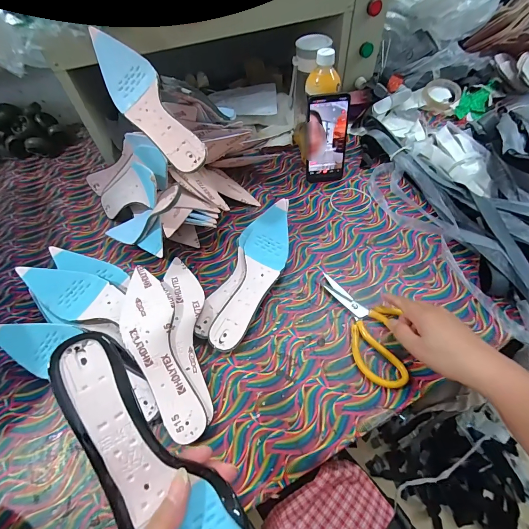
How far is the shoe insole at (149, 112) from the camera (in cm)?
43.5
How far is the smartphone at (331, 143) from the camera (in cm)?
59.1
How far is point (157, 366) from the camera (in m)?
0.393
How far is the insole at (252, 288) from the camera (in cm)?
48.3
